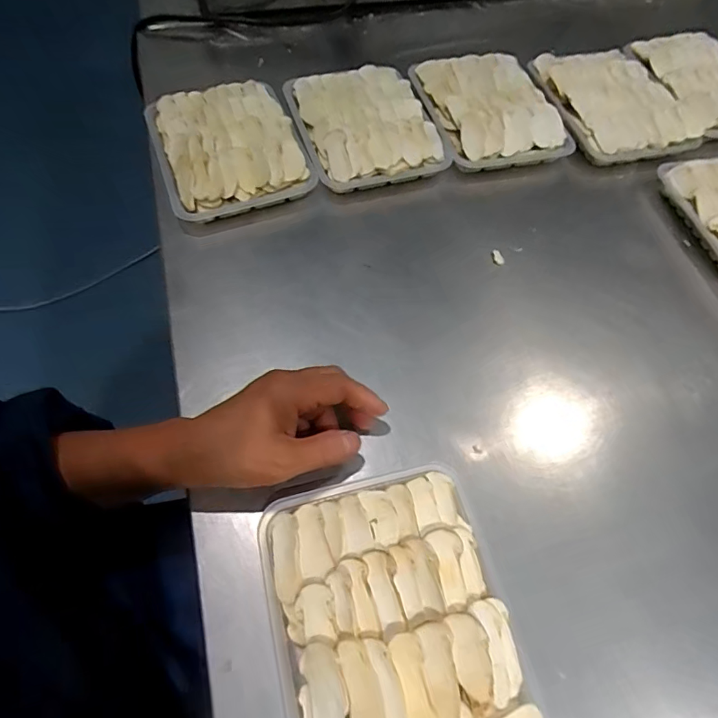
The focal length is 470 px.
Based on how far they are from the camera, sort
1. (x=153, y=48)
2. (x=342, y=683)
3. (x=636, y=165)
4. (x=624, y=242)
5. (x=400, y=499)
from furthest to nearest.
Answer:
(x=153, y=48) → (x=636, y=165) → (x=624, y=242) → (x=400, y=499) → (x=342, y=683)

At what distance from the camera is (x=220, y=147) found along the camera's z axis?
439mm

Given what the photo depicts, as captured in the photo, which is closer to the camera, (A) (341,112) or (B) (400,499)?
(B) (400,499)

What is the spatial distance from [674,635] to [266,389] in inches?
19.84

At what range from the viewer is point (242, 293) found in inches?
15.59

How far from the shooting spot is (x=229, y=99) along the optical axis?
0.477 meters

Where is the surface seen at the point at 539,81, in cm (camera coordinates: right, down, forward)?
(21.0, -32.3, 54.5)

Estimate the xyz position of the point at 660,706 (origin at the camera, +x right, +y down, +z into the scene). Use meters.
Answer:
(0.305, 0.353, 0.475)

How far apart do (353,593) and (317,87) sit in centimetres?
49.0

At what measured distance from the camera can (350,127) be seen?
447mm

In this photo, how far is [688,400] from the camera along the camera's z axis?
454 millimetres

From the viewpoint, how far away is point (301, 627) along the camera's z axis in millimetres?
268

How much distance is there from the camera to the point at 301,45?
23.43 inches

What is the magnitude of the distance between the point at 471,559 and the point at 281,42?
644 millimetres

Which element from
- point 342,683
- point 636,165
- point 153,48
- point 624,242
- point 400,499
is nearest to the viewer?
point 342,683

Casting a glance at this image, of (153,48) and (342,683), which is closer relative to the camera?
(342,683)

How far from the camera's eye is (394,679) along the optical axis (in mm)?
248

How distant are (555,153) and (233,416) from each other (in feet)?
1.409

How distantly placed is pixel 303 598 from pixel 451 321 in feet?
0.833

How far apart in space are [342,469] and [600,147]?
0.438 metres

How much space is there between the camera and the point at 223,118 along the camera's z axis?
44.0 centimetres

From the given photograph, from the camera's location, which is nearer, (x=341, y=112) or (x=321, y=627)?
(x=321, y=627)

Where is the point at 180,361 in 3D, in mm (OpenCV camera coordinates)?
(-142, 2, 374)
